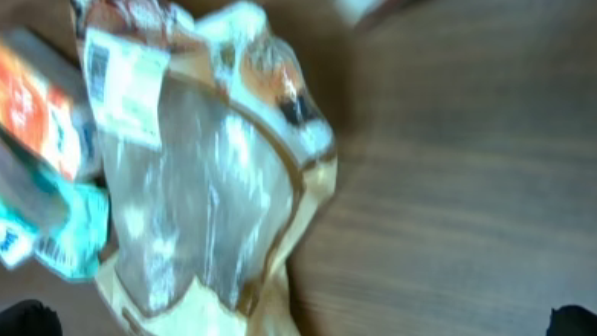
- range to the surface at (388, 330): 23.3 centimetres
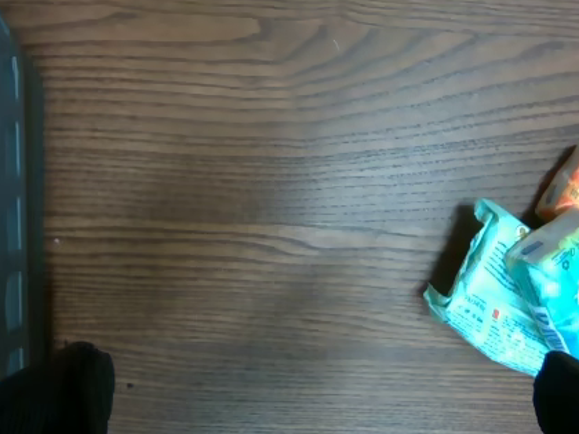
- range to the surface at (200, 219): 27.0 centimetres
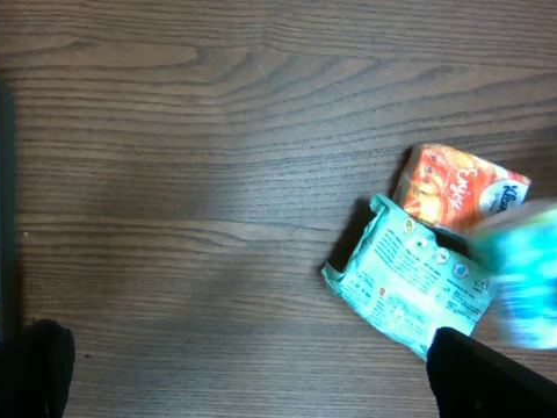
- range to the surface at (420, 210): 25.6 centimetres
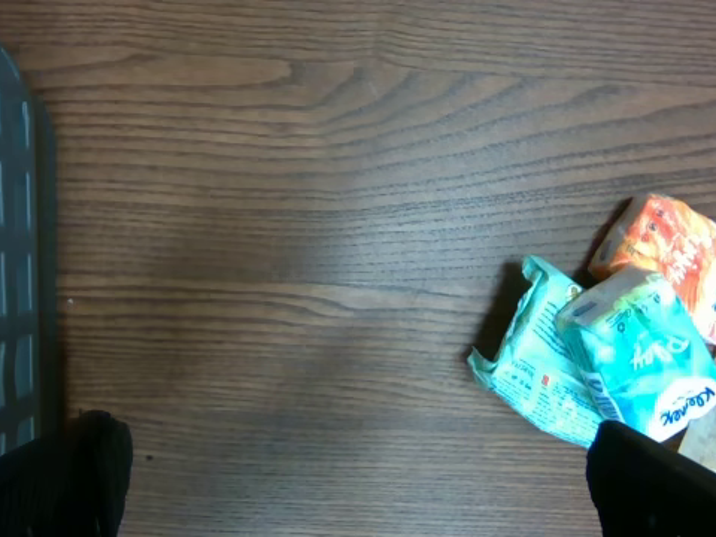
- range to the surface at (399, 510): 27.0 centimetres
